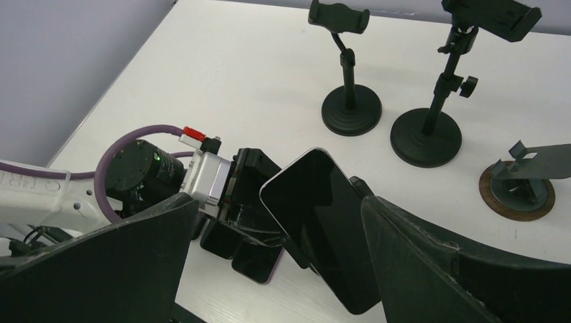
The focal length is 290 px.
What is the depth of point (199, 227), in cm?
52.2
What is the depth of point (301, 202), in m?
0.24
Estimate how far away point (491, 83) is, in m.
0.52
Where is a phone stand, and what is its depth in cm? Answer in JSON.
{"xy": [516, 188], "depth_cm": 42.3}
